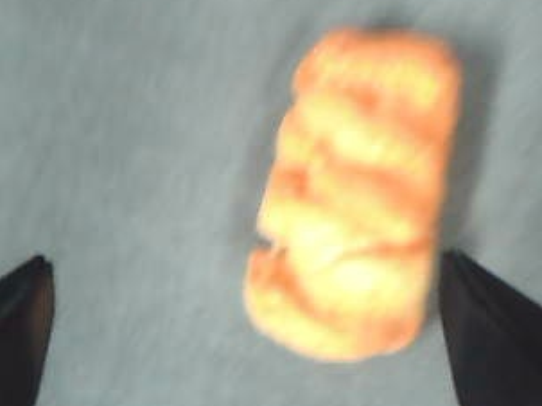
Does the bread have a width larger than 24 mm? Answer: yes
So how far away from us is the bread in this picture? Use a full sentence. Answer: The distance between the lens and the bread is 247 mm.
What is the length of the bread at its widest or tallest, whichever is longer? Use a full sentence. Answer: Along its longest axis, the bread measures 108 mm.
